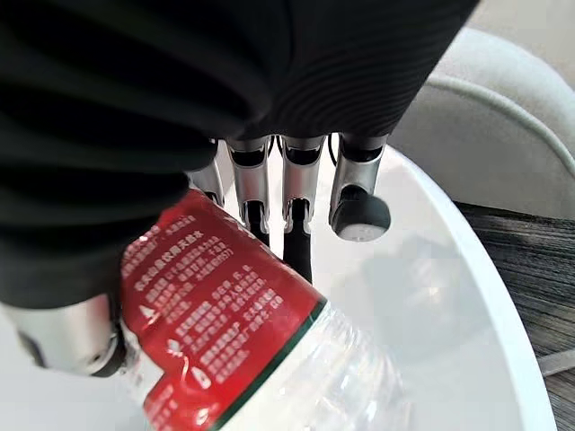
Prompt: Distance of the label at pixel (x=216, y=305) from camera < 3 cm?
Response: nope

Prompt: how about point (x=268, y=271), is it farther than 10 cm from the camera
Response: nope

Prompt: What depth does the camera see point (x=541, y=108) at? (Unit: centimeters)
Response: roughly 22.9 cm

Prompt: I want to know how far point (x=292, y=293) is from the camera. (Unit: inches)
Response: roughly 3.2 in

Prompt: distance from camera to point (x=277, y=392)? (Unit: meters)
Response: roughly 0.074 m

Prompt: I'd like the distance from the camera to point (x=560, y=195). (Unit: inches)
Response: roughly 10.9 in

